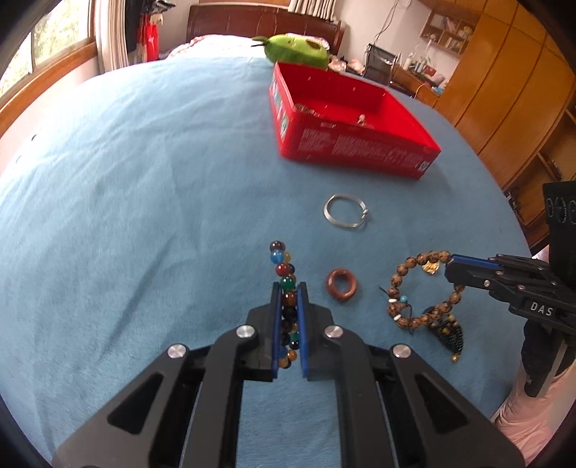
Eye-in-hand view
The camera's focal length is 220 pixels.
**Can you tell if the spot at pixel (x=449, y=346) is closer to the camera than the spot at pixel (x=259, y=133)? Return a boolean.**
True

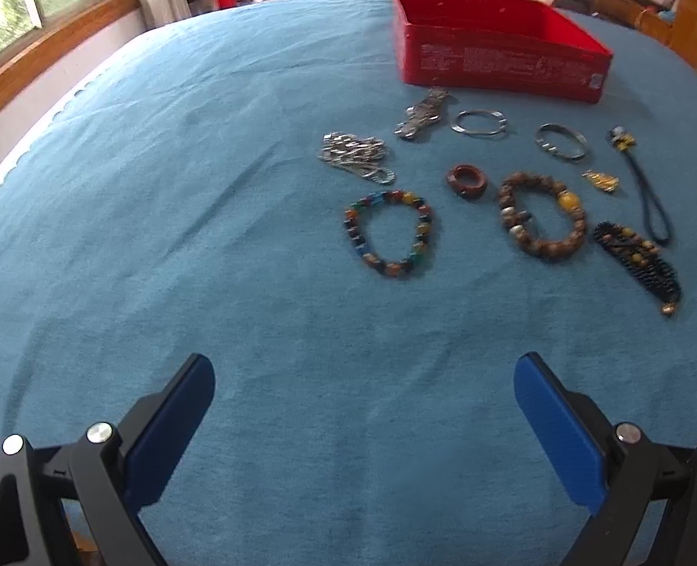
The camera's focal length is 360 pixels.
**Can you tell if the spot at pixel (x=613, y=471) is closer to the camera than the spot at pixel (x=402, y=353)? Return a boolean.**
True

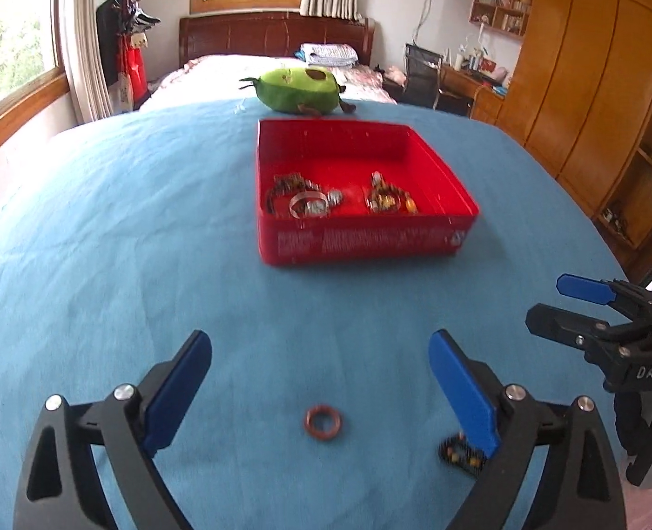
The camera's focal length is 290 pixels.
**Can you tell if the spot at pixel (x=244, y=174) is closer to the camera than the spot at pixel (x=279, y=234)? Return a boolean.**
False

